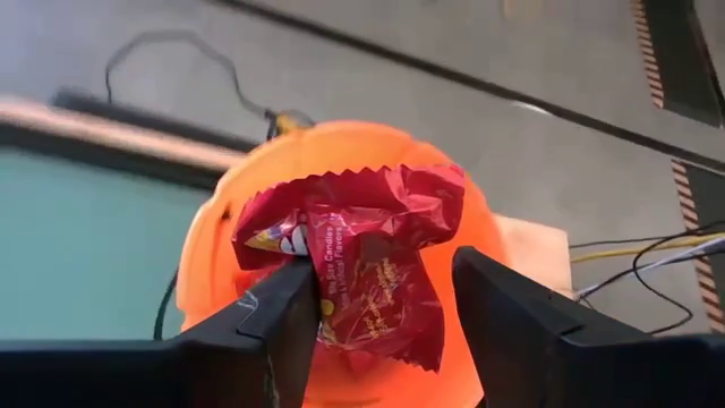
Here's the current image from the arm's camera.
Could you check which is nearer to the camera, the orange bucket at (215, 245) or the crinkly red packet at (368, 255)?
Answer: crinkly red packet
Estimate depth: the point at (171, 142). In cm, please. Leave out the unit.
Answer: 31.9
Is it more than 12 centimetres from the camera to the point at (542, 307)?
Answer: No
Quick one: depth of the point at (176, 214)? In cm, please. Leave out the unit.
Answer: 30.3
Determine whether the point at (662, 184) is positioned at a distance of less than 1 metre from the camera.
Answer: No
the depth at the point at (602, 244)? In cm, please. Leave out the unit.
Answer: 174.5
